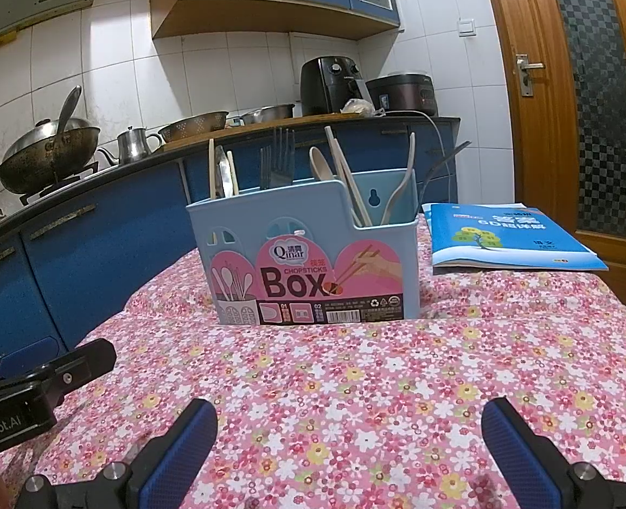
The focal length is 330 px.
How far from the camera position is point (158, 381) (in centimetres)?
22.5

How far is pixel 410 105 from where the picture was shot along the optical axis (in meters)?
1.289

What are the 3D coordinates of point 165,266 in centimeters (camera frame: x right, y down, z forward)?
(-32.4, 1.7, 68.1)

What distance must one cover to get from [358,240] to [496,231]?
0.781ft

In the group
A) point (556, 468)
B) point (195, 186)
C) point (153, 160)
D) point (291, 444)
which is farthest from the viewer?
point (195, 186)

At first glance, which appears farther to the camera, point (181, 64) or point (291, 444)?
point (181, 64)

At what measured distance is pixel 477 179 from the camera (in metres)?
1.405

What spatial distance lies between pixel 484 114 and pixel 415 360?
57.58 inches

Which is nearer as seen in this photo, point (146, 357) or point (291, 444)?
point (291, 444)

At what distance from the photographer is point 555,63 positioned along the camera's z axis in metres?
0.865

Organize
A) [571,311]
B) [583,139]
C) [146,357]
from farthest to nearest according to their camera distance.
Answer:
[583,139] → [146,357] → [571,311]

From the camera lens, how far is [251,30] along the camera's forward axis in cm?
120.7

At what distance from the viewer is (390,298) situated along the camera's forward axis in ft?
0.810

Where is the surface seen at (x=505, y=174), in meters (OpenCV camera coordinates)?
(0.848, -0.394, 1.294)

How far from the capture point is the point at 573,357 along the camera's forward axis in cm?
15.5

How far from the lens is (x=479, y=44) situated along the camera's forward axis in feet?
3.744

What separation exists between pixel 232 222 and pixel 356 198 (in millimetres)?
104

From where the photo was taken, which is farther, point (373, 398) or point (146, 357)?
point (146, 357)

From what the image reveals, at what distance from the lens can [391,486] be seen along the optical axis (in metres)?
0.116

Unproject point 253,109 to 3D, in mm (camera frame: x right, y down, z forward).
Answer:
(-260, -617, 1301)

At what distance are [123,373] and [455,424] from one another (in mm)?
260

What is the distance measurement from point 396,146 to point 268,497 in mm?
1177

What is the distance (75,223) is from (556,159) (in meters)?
1.510
